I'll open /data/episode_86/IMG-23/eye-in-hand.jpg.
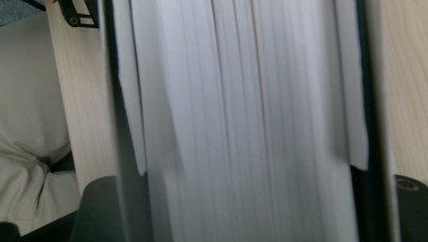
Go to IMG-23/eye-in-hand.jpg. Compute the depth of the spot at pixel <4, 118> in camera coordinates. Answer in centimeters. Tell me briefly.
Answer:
32.4 cm.
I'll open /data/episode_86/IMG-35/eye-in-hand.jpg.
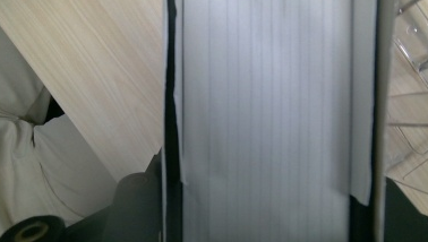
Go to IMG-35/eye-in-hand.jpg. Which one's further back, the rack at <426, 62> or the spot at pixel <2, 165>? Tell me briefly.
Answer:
The spot at pixel <2, 165>, I'd say.
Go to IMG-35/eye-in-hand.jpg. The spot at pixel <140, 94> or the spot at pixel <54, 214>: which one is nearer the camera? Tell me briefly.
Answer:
It's the spot at pixel <140, 94>.
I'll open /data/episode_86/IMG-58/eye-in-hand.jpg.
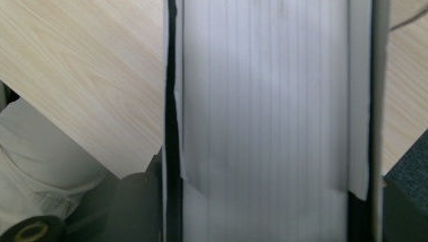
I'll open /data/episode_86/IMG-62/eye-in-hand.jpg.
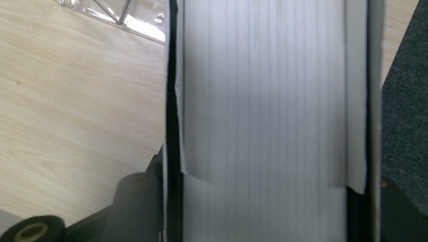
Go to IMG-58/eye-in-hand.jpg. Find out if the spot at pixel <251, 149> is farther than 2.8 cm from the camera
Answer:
yes
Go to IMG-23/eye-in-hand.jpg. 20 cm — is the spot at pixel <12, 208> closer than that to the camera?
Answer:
no
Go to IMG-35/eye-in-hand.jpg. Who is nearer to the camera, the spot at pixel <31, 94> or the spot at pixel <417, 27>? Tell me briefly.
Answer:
The spot at pixel <417, 27> is the nearer one.
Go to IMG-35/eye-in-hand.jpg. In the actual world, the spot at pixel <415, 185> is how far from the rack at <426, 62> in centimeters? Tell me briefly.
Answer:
It's about 14.3 cm.
